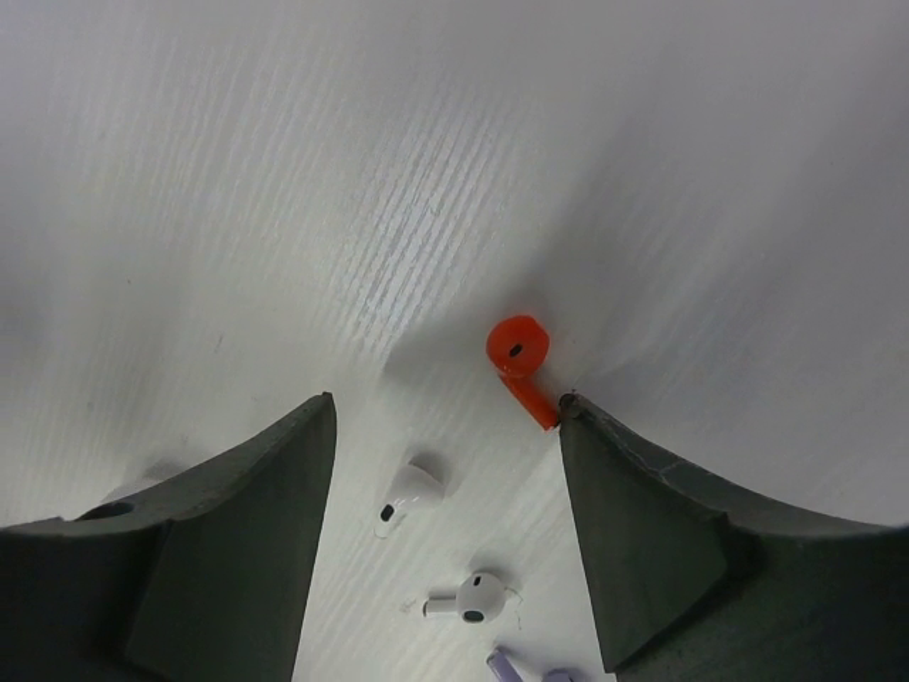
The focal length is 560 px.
Question: In the direction the gripper is pointing, how far off is the red earbud, in cm? Return JSON.
Answer: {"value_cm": 0.9}

Question: how far is the red earbud off the gripper centerline, left or right, in cm? Return JSON. Use signs: + is left.
Answer: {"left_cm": -1.8}

